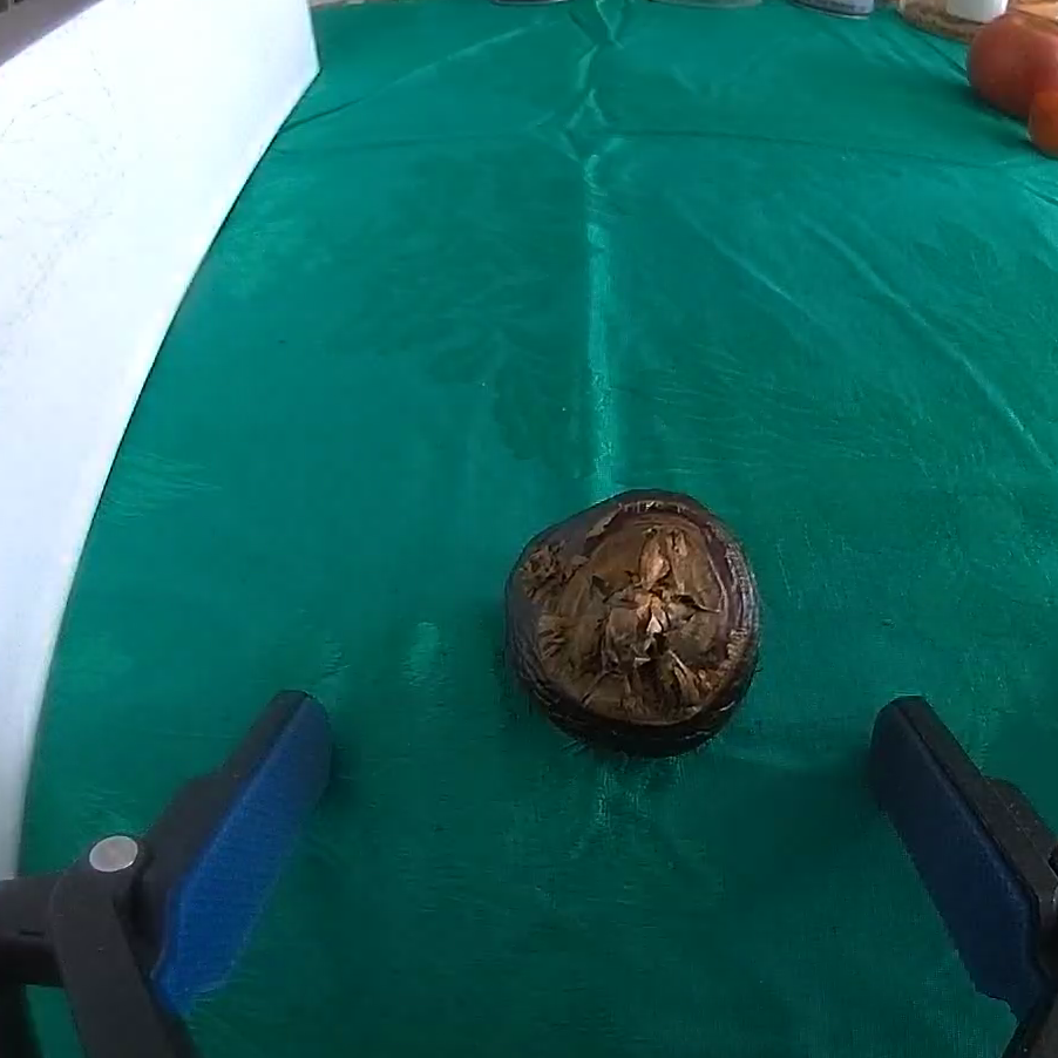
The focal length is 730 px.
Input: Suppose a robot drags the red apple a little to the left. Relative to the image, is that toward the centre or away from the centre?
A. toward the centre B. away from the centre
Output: A
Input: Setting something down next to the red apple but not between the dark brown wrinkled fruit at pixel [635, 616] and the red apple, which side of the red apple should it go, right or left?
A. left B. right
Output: B
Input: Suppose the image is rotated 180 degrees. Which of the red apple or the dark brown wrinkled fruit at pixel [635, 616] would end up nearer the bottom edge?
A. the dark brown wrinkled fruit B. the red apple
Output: B
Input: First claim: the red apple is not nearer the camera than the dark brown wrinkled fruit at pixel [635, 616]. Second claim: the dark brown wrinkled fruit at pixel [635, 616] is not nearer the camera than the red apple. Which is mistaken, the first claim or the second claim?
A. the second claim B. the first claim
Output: A
